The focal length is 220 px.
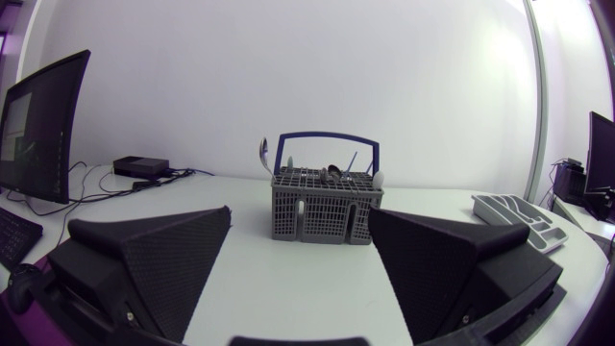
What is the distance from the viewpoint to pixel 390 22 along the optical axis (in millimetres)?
687

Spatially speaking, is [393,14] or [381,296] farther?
[393,14]

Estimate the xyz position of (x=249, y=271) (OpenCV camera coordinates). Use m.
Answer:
(-0.081, 0.189, 0.318)

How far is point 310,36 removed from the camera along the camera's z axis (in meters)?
0.709

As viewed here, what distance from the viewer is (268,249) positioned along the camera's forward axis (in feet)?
1.269

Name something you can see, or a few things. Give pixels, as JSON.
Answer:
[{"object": "blue arched handle", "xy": [329, 135]}]

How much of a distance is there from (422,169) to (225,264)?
0.810m

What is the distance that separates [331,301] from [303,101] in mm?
642

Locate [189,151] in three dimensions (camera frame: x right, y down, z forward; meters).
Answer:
(-0.436, -0.022, 0.799)

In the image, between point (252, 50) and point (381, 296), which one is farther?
point (252, 50)

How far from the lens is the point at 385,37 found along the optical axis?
70.2 cm

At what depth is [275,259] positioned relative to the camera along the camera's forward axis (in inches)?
14.01

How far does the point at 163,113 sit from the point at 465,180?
1383mm

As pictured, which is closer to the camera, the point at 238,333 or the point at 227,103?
the point at 238,333

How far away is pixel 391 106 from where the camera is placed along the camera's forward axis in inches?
29.81

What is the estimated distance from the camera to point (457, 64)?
70.8 centimetres

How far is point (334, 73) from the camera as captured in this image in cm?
73.7

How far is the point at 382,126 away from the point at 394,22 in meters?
0.433
